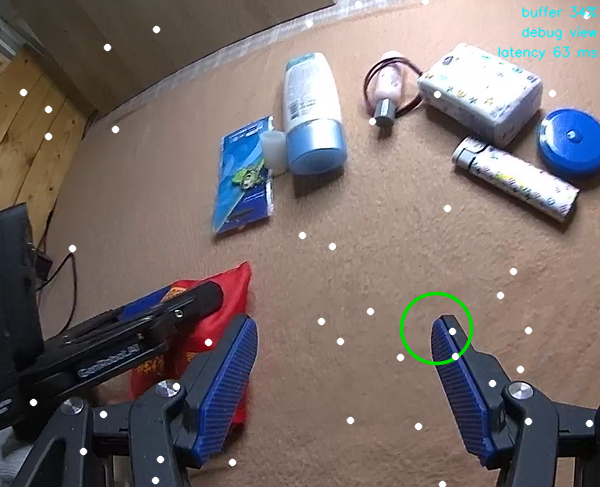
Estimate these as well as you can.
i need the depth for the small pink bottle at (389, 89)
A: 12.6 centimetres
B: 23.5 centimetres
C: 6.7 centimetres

B

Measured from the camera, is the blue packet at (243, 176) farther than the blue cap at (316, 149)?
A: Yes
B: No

A

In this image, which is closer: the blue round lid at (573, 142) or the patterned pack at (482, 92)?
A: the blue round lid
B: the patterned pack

A

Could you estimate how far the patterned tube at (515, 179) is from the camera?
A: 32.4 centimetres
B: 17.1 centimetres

B

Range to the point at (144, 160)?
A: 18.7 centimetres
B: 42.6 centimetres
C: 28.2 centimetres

B

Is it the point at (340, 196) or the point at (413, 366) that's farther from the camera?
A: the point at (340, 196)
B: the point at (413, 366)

A

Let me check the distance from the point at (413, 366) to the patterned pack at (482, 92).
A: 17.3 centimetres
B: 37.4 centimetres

A

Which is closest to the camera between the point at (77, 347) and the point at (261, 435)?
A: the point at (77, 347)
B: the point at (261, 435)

A

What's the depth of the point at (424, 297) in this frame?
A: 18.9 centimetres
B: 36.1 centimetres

A

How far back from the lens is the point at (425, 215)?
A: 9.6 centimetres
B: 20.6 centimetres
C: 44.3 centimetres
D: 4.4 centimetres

B

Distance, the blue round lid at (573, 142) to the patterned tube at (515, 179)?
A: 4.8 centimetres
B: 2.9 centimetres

A

